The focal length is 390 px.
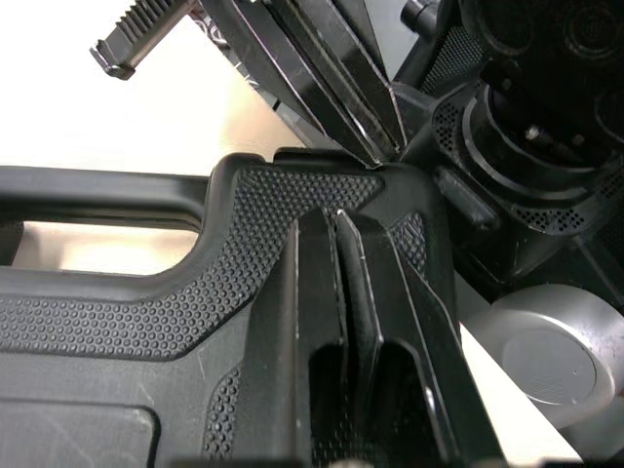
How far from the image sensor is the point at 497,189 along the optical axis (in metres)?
0.23

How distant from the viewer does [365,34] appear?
0.09m

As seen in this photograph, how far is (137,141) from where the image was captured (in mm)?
192

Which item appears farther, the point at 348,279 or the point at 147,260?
the point at 147,260

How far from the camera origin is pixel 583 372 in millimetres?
245

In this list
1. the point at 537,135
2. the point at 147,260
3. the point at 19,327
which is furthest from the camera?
the point at 537,135

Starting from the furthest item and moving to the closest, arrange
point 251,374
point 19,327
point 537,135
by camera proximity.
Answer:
1. point 537,135
2. point 19,327
3. point 251,374

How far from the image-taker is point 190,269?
9.2 cm

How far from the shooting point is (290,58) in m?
0.10

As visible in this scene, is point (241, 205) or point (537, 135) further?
point (537, 135)

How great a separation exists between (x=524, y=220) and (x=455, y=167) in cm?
5.2

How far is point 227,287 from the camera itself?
89 millimetres

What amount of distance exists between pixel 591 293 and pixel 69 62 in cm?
36.4

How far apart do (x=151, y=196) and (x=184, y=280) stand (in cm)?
4.5

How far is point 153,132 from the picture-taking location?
7.66 inches

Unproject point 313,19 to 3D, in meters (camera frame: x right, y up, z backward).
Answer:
(0.000, 0.051, -0.091)

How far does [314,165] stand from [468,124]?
16.1cm

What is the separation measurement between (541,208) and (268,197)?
197 mm

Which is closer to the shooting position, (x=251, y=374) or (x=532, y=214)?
(x=251, y=374)

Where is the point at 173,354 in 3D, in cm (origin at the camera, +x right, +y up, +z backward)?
(-2.9, -2.6, -7.9)

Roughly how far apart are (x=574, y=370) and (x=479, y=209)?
4.95 inches

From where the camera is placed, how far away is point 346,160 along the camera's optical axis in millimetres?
117

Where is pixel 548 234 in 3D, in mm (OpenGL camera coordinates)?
(141, -2, -226)
